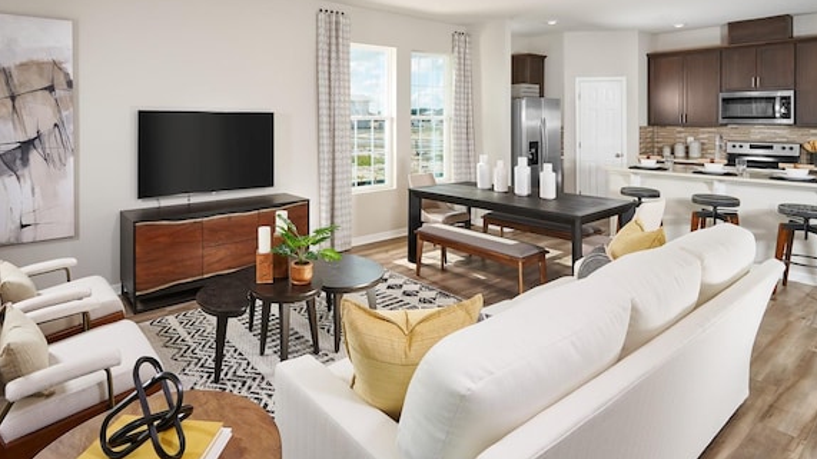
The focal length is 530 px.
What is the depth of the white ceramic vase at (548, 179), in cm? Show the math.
Opposite edges: (548, 163), (548, 199)
Actual span ≈ 30.9 cm
Span in pixels = 199 - 163 = 36 px
Depth = focal length × actual span / span in pixels = 530 × 30.9 / 36 = 454.9 cm
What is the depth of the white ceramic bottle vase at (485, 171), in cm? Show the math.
Opposite edges: (482, 154), (484, 189)
Actual span ≈ 34.2 cm
Span in pixels = √((484 - 482)² + (189 - 154)²) = 35 px
Depth = focal length × actual span / span in pixels = 530 × 34.2 / 35 = 517.9 cm
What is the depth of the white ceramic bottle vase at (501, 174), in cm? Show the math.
Opposite edges: (500, 159), (500, 192)
Actual span ≈ 30.2 cm
Span in pixels = 192 - 159 = 33 px
Depth = focal length × actual span / span in pixels = 530 × 30.2 / 33 = 485.0 cm
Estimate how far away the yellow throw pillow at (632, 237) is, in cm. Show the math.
Opposite edges: (606, 247), (664, 230)
Actual span ≈ 31.0 cm
Span in pixels = √((664 - 606)² + (247 - 230)²) = 60 px
Depth = focal length × actual span / span in pixels = 530 × 31.0 / 60 = 273.8 cm
